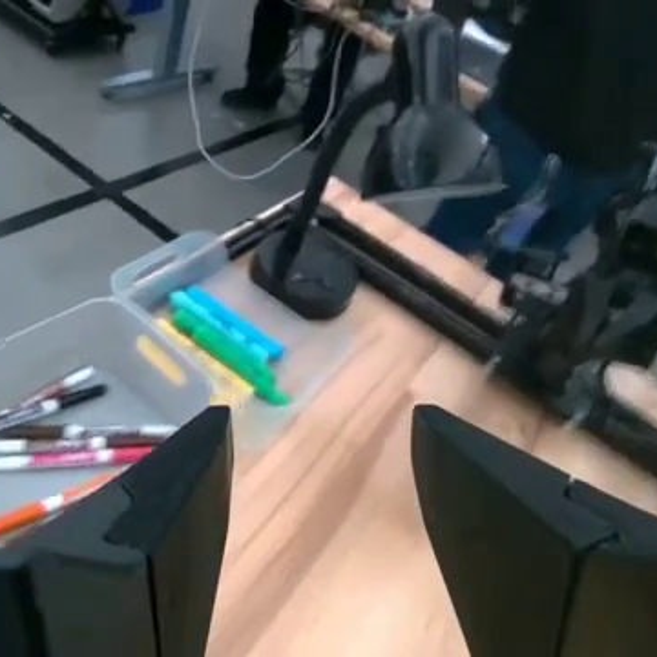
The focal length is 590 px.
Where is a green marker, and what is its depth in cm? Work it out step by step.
Pixel: (229, 353)
Opposite edges: (178, 309), (288, 402)
Size in pixels = sqrt((288 - 178)^2 + (402 - 309)^2) = 144 px
True size: about 14.5 cm
Distance = focal length * true size / size in pixels = 590 * 14.5 / 144 = 59.4 cm
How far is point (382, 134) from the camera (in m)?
0.522
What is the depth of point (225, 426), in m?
0.097
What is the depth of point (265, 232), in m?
0.730
